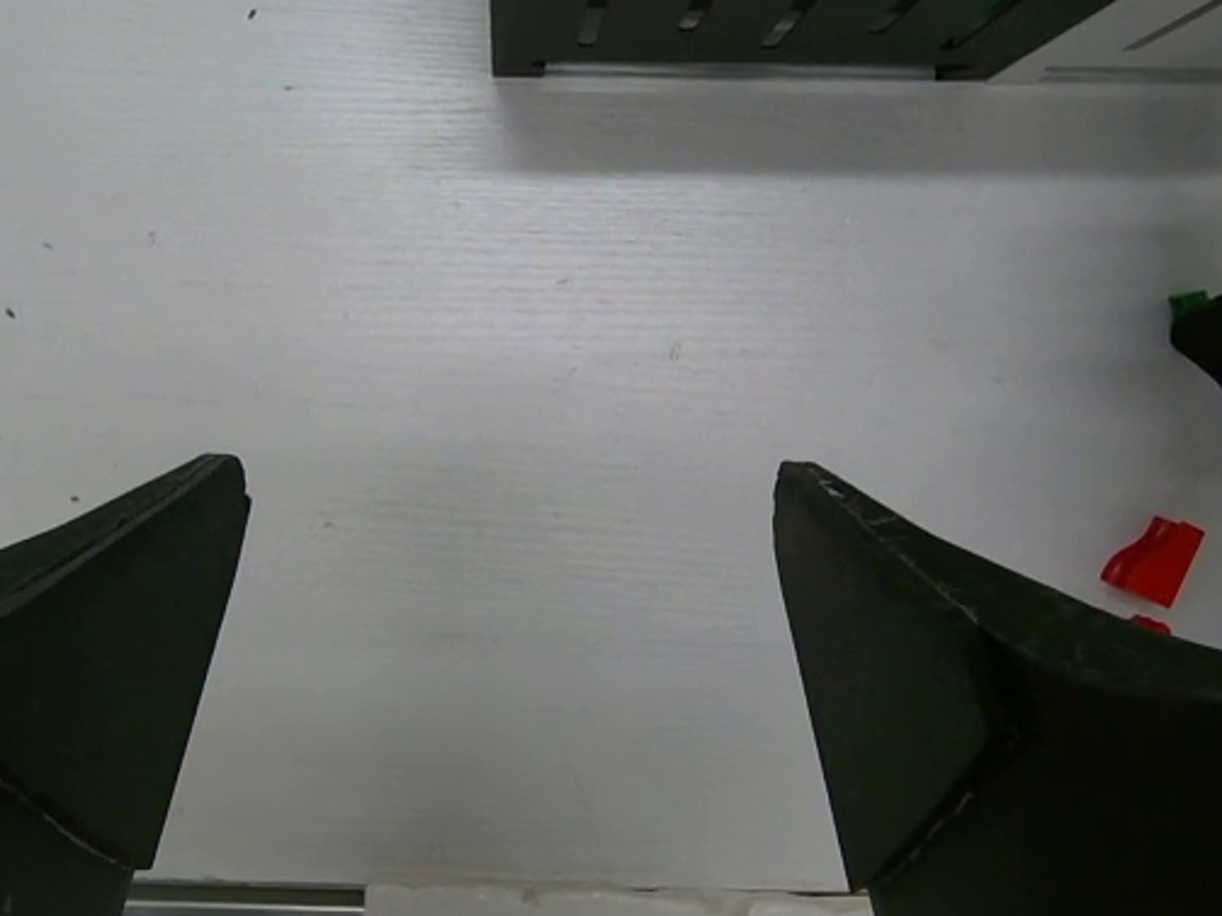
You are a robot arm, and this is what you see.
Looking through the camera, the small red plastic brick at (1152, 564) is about 352 mm away.
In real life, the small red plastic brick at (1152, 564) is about 30 mm long.
